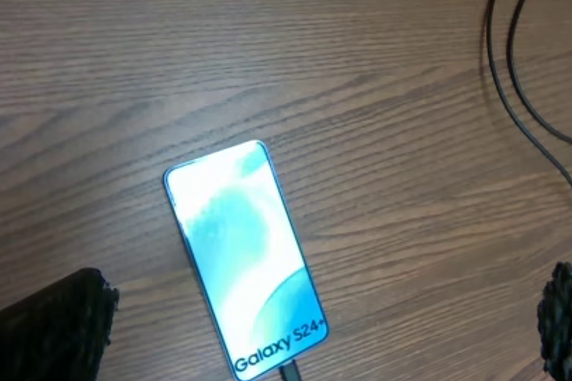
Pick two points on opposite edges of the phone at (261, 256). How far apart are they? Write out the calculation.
True size ≈ 7.3 cm
Endpoints: (199, 278), (299, 243)
Size in the image = √((299 - 199)² + (278 - 243)²) = 106 px
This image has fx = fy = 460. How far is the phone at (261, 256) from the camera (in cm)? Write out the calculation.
Distance from the camera = focal length × true size / size in the image = 460 × 7.3 / 106 = 31.7 cm
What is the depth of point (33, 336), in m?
0.073
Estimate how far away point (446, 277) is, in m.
0.398
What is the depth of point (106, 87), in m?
0.311
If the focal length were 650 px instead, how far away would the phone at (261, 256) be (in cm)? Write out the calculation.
Distance from the camera = focal length × true size / size in the image = 650 × 7.3 / 106 = 44.8 cm
